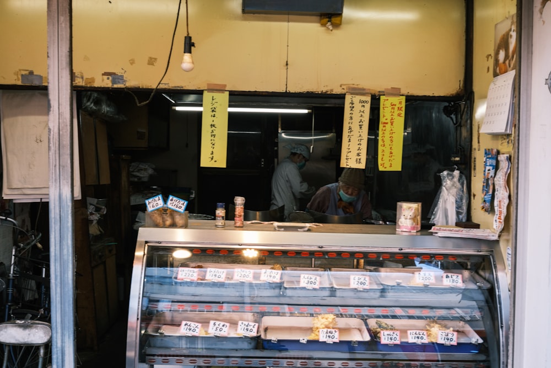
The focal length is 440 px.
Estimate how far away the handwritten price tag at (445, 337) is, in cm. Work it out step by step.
Edge pixels: (437, 337), (457, 337)
Real size ≈ 14.4 cm
Size in pixels = 457 − 437 = 20 px
Depth = focal length × real size / size in pixels = 440 × 14.4 / 20 = 316.8 cm
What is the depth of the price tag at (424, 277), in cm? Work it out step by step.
Edge pixels: (414, 278), (435, 278)
Real size ≈ 15.2 cm
Size in pixels = 435 − 414 = 21 px
Depth = focal length × real size / size in pixels = 440 × 15.2 / 21 = 318.5 cm
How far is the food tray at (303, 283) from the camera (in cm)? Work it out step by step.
Edge pixels: (282, 282), (331, 283)
Real size ≈ 35.3 cm
Size in pixels = √((331 − 282)² + (283 − 282)²) = 49 px
Depth = focal length × real size / size in pixels = 440 × 35.3 / 49 = 317.0 cm
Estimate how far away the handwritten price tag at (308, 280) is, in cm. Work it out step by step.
Edge pixels: (299, 281), (320, 281)
Real size ≈ 14.6 cm
Size in pixels = 320 − 299 = 21 px
Depth = focal length × real size / size in pixels = 440 × 14.6 / 21 = 305.9 cm
